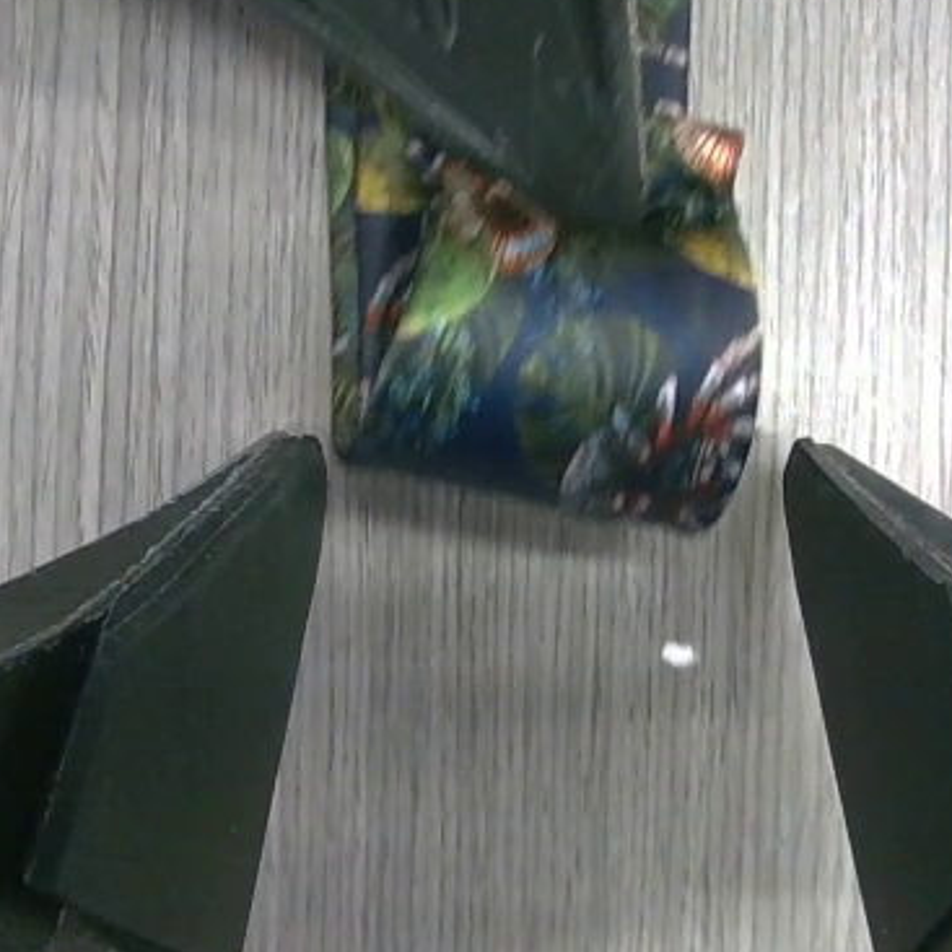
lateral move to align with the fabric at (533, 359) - Left 2 millimeters.
